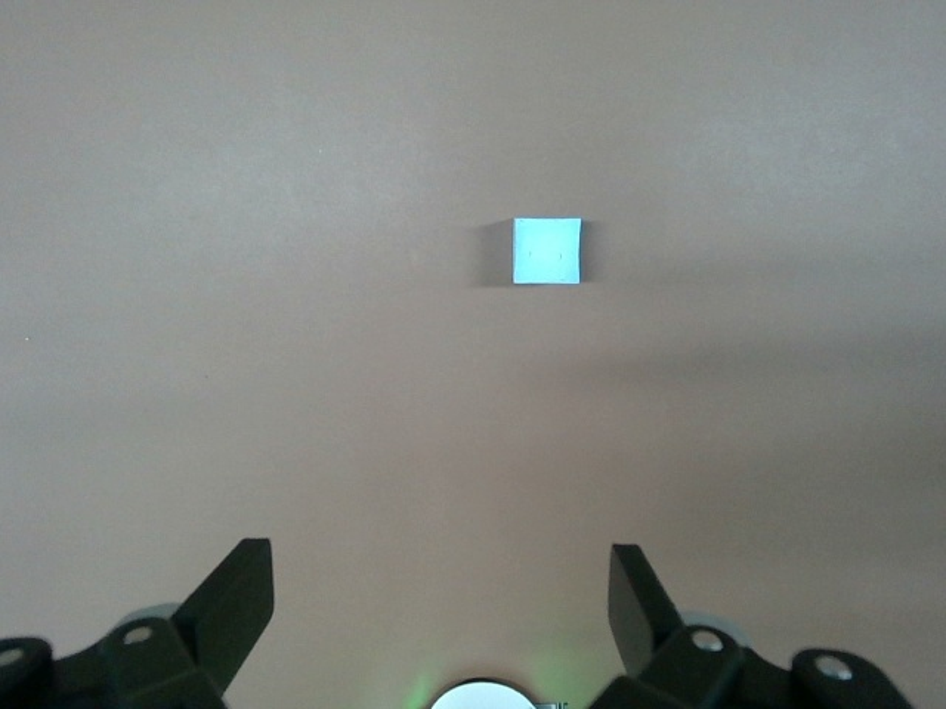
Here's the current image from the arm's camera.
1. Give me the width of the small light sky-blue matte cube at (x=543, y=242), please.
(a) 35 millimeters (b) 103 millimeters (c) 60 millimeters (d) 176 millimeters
c
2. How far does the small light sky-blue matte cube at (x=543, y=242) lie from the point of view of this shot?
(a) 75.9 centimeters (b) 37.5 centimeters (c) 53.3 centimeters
c
